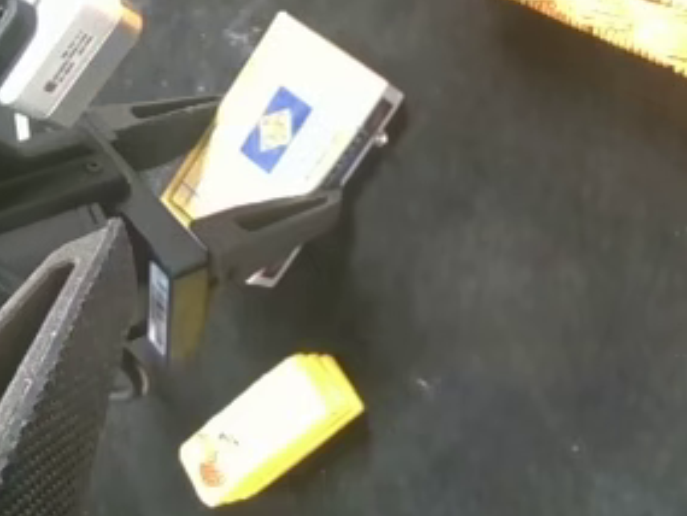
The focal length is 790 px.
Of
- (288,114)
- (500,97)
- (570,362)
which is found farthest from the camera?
(288,114)

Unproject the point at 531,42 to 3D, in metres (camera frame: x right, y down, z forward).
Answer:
(0.072, -0.082, 0.302)

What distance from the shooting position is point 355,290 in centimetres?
31.8

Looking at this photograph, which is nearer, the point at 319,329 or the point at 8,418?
the point at 8,418

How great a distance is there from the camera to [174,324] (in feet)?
0.853

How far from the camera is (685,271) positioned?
0.864 ft

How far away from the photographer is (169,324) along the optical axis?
0.849 feet

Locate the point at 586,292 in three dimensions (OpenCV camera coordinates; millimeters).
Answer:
(87, 13, 277)

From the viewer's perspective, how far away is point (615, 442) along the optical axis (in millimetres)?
264

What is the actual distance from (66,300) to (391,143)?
0.228 meters

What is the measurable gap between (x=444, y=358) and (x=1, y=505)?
230 mm

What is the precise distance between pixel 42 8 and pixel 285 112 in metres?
0.133

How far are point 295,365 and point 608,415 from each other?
0.114m

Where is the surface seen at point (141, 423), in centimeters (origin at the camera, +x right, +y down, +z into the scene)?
(-9.2, 7.5, 35.4)

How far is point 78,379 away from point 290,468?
22.7 centimetres

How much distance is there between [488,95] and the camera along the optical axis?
30.6 cm

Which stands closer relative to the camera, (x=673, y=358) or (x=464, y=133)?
(x=673, y=358)

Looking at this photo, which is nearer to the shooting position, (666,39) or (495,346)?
(666,39)

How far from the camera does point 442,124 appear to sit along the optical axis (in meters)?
0.313

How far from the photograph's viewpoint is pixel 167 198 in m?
0.346

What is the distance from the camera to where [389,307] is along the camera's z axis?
0.310 meters

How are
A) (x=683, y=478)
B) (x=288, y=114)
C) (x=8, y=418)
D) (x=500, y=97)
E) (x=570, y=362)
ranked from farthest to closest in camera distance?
(x=288, y=114)
(x=500, y=97)
(x=570, y=362)
(x=683, y=478)
(x=8, y=418)

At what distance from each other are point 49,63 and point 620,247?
193 mm
